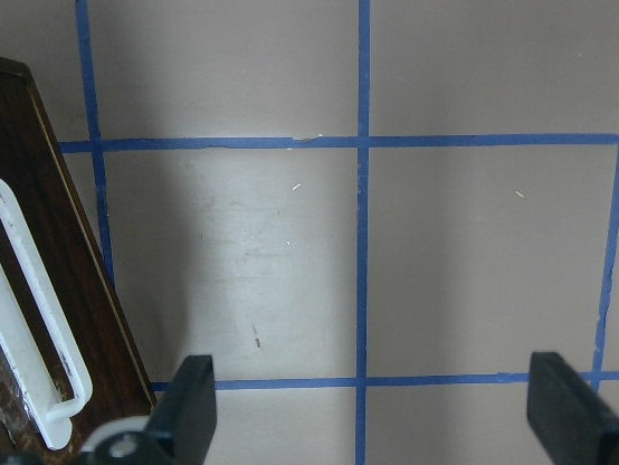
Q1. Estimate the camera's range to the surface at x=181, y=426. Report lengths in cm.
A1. Approximately 11.3 centimetres.

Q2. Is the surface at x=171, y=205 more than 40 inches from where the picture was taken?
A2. no

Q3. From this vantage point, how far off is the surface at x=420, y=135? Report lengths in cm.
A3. Its depth is about 46.6 centimetres.

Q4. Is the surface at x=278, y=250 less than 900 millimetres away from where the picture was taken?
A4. yes

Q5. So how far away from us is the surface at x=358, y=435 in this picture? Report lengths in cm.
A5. Roughly 53.0 centimetres from the viewpoint.

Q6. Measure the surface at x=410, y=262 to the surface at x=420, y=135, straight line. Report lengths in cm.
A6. 11.8 centimetres or so.

